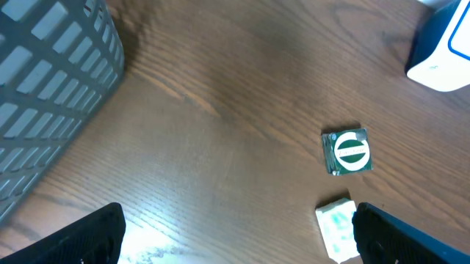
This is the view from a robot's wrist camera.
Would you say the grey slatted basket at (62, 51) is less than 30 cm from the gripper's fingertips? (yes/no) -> yes
